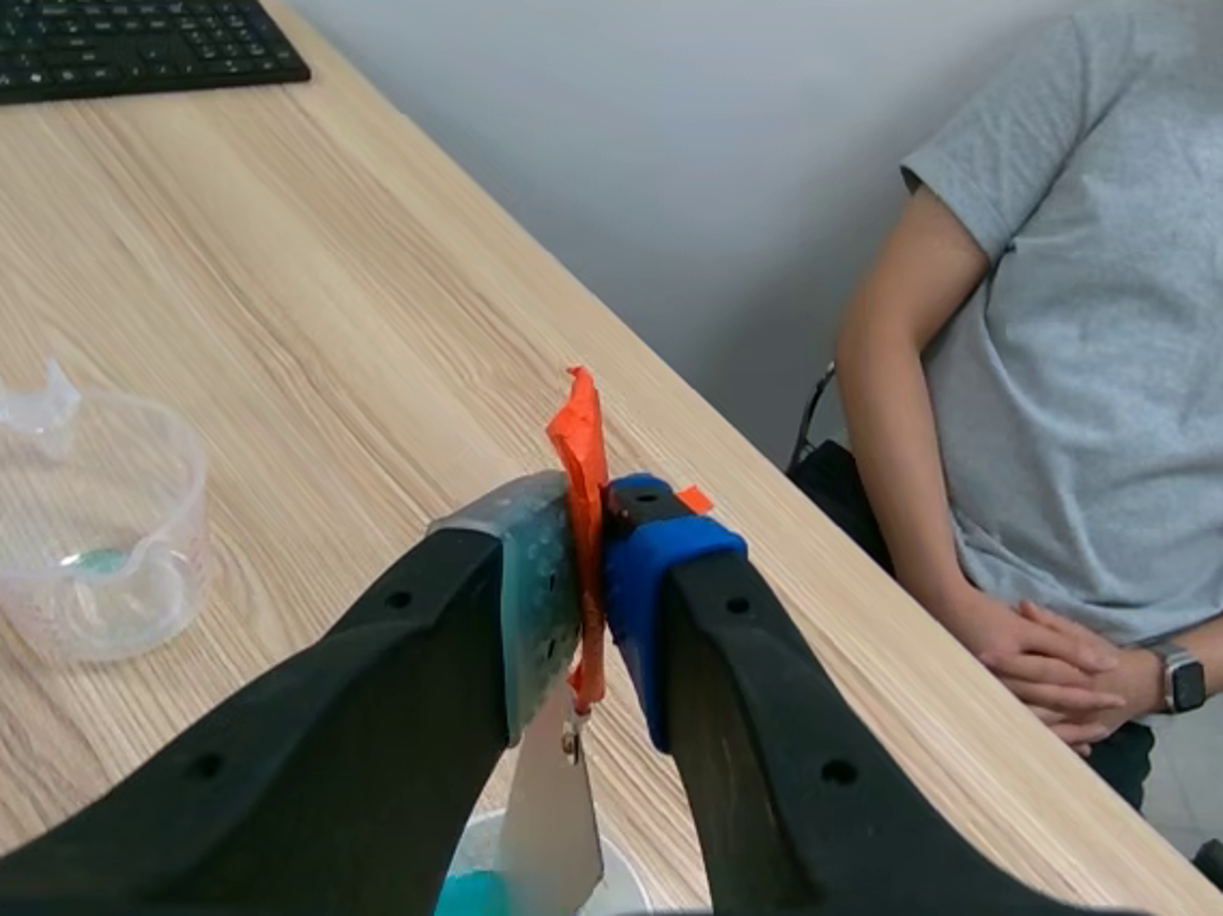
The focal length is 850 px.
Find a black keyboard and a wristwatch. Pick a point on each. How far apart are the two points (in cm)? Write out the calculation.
Black keyboard: pixel (44, 46), depth ~ 58.8 cm
Wristwatch: pixel (1185, 676), depth ~ 69.5 cm
Offset across the image ~ 99.1 cm
Depth offset = 69.5 - 58.8 = 10.7 cm
Total distance = sqrt(offset across the image**2 + depth offset**2) = sqrt(99.1**2 + 10.7**2) = 99.7 cm
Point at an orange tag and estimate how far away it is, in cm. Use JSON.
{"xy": [564, 433], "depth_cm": 12.0}
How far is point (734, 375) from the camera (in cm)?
112.4
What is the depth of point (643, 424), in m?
0.555
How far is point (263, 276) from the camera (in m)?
0.535
